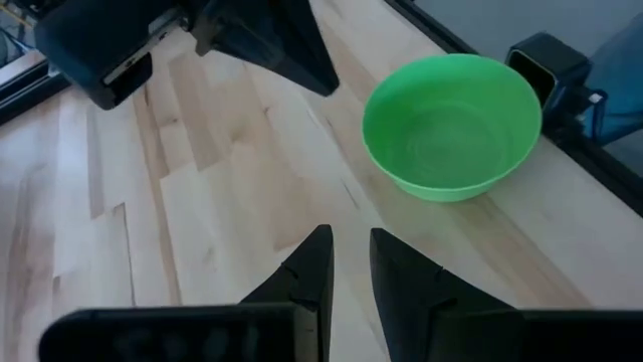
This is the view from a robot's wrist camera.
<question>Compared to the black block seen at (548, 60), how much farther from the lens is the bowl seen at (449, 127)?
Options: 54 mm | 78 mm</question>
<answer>54 mm</answer>
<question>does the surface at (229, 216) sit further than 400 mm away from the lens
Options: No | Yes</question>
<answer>No</answer>
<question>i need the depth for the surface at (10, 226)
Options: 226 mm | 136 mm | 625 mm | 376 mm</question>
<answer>376 mm</answer>
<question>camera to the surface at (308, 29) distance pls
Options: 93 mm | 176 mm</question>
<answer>176 mm</answer>
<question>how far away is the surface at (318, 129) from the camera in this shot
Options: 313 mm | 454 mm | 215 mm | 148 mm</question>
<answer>313 mm</answer>
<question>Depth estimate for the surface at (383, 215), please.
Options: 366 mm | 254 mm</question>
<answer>254 mm</answer>
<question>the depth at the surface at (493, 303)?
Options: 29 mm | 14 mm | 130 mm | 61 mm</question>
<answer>61 mm</answer>
